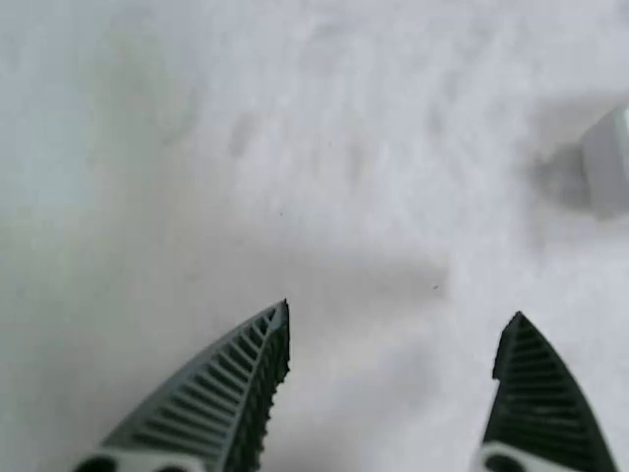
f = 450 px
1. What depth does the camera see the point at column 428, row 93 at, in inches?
5.3 inches
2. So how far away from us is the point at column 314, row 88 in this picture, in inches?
5.5 inches
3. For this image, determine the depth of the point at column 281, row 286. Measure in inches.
5.6 inches
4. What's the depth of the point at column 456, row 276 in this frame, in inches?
5.2 inches
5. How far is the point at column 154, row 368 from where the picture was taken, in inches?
5.8 inches
